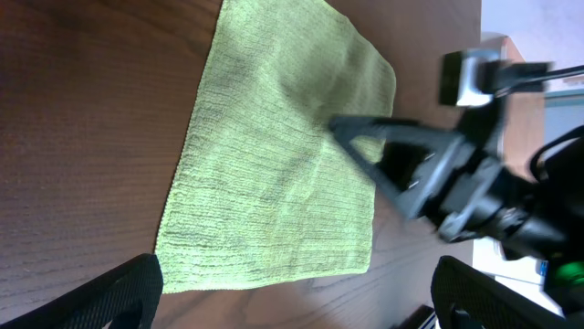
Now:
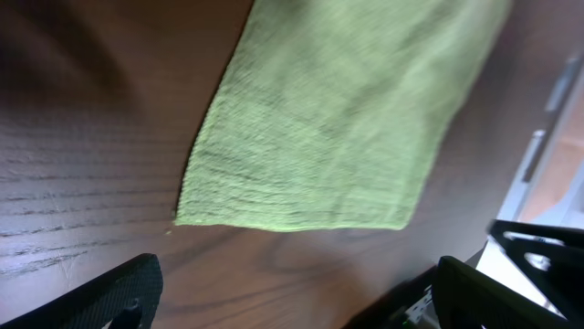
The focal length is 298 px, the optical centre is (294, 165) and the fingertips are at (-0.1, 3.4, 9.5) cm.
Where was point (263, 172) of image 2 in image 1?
[218, 239]
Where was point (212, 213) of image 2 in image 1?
[181, 281]
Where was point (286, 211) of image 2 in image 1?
[244, 270]
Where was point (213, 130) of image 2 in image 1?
[173, 214]
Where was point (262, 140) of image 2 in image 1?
[212, 215]
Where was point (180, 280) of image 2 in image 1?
out of view
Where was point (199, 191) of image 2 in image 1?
[168, 264]
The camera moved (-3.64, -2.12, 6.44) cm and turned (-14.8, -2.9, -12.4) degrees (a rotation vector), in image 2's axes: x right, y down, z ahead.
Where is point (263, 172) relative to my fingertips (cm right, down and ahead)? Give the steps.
Match in image 1: (218, 239)
Lens distortion: small
With the camera's turn undone = (218, 239) rotated by (14.8, 2.9, 12.4) degrees = (230, 145)
Parallax in x = 230 − 263 = -33 px
Pixels from centre = 230 − 294 = -64 px
Depth = (focal length × move right − pixels from centre × move ahead) / parallax = (298 × (-3.64) − (-64) × 6.44) / (-33) = (-1084.72 − (-412.16)) / (-33) = -672.56 / (-33) = 20.4 cm
Right of the camera = (x − centre x) × depth / focal length = (263 − 294) × 20.4 / 298 = -2.1 cm
Down from the camera = (y − centre y) × depth / focal length = (172 − 165) × 20.4 / 298 = 0.5 cm
From the fingertips = (right, down, depth) − fingertips = (-2.1, 0.5, 20.4) − (-0.1, 3.4, 9.5) = (-2.0, -2.9, 10.9) cm
Would closing now pinch that exact spot? no
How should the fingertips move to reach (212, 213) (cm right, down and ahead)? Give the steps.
Match in image 1: (181, 281)
Lens distortion: small
With the camera's turn undone = (181, 281) rotated by (14.8, 2.9, 12.4) degrees = (191, 175)
Parallax in y = 175 − 213 = -38 px
Pixels from centre = 175 − 165 = 10 px
Depth = (focal length × move down − pixels from centre × move ahead) / parallax = (298 × (-2.12) − 10 × 6.44) / (-38) = (-631.76 − 64.4) / (-38) = -696.16 / (-38) = 18.3 cm
Right of the camera = (x − centre x) × depth / focal length = (212 − 294) × 18.3 / 298 = -5.0 cm
Down from the camera = (y − centre y) × depth / focal length = (213 − 165) × 18.3 / 298 = 2.9 cm
From the fingertips = (right, down, depth) − fingertips = (-5.0, 2.9, 18.3) − (-0.1, 3.4, 9.5) = (-4.9, -0.5, 8.8) cm
Would closing now pinch that exact spot? no
